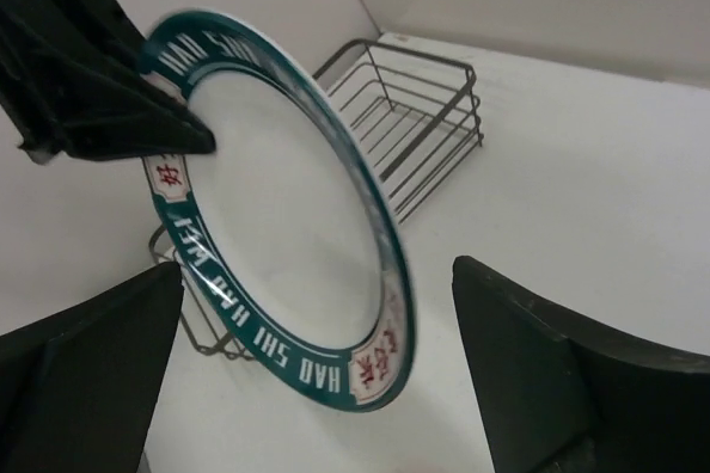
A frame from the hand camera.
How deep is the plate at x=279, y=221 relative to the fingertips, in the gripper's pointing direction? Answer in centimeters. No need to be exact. About 7 cm
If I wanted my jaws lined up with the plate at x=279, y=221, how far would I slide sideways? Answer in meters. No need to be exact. 0.02 m to the left
